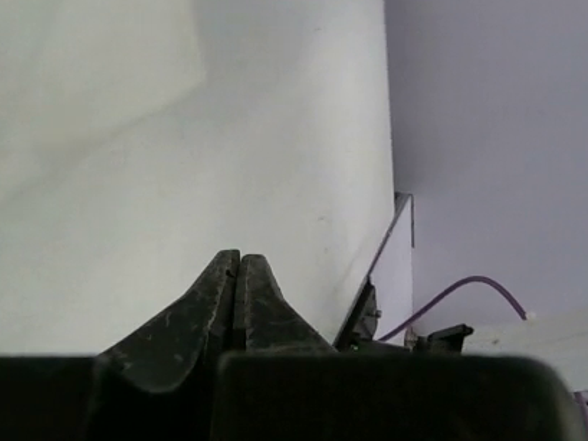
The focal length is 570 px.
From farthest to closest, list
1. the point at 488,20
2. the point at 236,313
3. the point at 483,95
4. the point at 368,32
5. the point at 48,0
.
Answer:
the point at 483,95 → the point at 488,20 → the point at 368,32 → the point at 48,0 → the point at 236,313

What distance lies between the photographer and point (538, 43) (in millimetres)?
628

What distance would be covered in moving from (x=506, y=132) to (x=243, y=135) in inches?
17.80

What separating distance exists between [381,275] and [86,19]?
554mm

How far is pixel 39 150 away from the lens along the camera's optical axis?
0.698 ft

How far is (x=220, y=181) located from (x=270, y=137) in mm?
71

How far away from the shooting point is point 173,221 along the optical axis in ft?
0.988

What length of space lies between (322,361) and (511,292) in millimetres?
867

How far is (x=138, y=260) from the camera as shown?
10.96 inches

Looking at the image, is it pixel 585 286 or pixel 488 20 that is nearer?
pixel 488 20

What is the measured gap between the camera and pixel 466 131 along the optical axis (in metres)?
0.720

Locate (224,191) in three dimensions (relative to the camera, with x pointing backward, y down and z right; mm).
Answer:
(-347, -18, -43)

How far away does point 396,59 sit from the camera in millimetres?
696

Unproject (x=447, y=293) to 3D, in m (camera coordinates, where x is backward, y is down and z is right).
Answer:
(-0.866, 0.110, 0.230)

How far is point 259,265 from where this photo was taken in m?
0.133

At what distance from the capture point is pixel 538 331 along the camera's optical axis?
19.13 inches

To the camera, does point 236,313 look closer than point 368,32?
Yes

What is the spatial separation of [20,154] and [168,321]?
5.60 inches

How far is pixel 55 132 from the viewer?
219 millimetres

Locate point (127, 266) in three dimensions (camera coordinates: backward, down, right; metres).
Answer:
(-0.270, 0.022, -0.081)

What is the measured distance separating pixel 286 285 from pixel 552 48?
414 millimetres

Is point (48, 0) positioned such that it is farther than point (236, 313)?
Yes

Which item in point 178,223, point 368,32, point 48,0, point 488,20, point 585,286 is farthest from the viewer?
point 585,286
